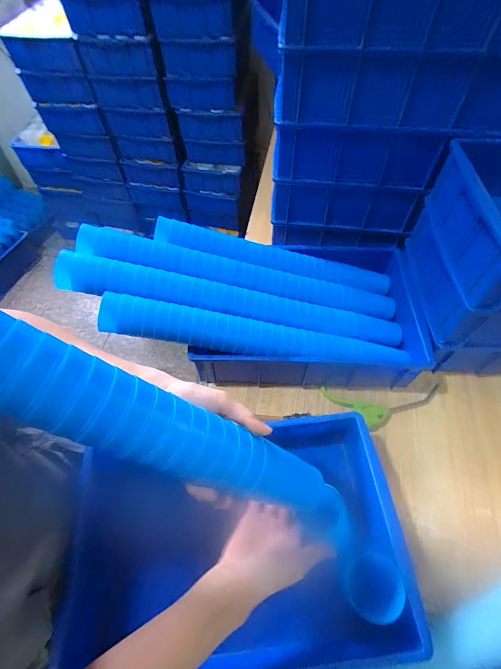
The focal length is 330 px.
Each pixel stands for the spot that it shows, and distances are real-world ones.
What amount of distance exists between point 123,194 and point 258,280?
127.2cm

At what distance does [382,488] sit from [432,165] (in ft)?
1.741

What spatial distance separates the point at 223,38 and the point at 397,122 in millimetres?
850

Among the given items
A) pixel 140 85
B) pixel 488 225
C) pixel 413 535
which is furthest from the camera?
pixel 140 85

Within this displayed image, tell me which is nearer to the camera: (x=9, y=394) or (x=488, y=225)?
(x=9, y=394)

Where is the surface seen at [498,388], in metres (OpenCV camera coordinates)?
(0.457, 0.099, 0.607)

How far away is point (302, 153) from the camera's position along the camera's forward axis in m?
0.616

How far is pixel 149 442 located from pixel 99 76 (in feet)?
4.417

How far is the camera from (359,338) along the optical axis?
596 mm

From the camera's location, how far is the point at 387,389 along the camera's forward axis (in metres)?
0.617

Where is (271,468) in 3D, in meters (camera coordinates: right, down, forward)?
(0.021, 0.133, 0.326)

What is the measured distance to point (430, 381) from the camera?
616 mm

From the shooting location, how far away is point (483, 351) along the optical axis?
556 mm

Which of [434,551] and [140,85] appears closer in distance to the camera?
[434,551]

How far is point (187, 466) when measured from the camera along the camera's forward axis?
0.281 m

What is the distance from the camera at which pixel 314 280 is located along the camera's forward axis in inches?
24.82

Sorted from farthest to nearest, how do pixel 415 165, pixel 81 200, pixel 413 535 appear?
pixel 81 200 → pixel 415 165 → pixel 413 535

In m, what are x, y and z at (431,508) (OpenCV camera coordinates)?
(0.284, 0.272, 0.516)

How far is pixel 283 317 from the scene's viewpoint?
1.900 ft

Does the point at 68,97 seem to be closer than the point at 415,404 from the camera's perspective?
No

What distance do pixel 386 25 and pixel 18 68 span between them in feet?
4.167

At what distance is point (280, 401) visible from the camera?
615 millimetres

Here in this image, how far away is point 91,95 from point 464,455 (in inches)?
60.42
